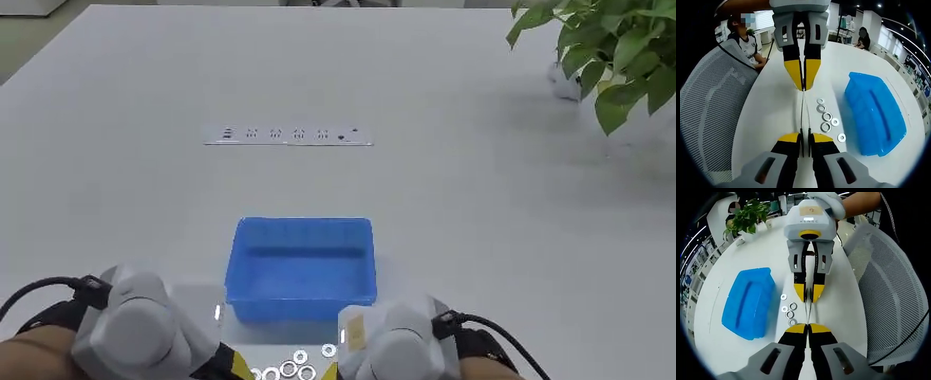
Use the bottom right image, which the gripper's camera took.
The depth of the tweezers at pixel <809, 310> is 0.177 metres.
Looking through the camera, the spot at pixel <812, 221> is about 0.066 metres away.
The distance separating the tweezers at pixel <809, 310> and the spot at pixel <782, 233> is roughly 0.508 metres.
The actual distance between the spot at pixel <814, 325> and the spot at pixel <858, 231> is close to 0.346 metres.
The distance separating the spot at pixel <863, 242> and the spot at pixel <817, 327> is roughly 0.320 metres.
